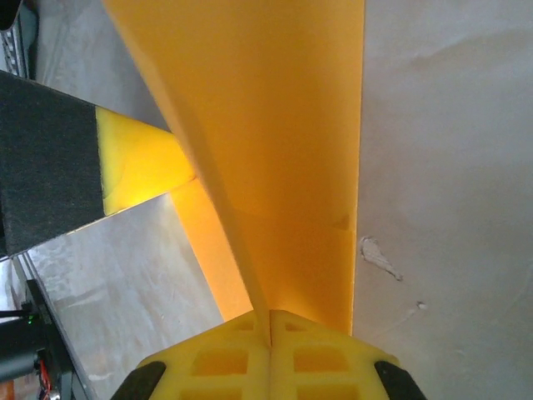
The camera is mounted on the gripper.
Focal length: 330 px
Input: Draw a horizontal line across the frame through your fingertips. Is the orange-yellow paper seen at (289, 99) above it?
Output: Yes.
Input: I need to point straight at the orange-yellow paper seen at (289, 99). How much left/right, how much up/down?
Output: Right: 0.6cm, up: 5.8cm.
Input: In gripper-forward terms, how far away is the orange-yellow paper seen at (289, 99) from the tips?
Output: 3.0cm.
